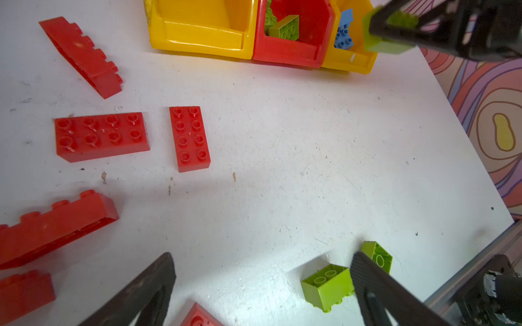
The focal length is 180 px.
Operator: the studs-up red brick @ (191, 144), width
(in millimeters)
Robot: 31 mm
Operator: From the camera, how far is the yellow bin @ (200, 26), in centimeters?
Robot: 21.0 cm
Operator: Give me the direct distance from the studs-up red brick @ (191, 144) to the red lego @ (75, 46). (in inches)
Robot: 5.0 in
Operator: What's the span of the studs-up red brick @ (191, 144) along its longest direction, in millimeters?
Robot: 67 mm
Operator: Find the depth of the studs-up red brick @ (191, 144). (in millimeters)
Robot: 192 mm
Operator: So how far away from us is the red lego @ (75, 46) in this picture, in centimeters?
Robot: 16.6 cm
